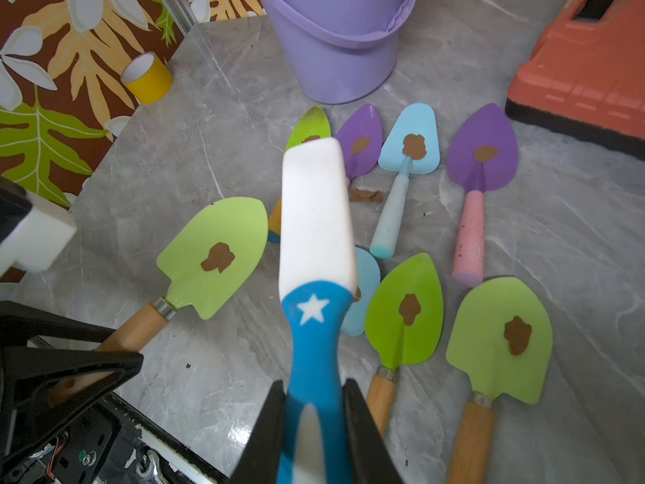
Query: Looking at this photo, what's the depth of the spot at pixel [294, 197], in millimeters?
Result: I'd estimate 136 mm.
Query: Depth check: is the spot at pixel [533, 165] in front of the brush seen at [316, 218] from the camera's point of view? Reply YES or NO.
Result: NO
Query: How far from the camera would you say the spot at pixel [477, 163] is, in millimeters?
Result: Roughly 325 mm.
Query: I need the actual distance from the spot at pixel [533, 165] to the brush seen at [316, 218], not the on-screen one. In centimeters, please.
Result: roughly 30.7 cm
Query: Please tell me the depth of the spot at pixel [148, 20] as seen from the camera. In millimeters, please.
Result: About 617 mm from the camera.
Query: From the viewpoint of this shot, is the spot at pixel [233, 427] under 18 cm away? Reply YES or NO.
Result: NO
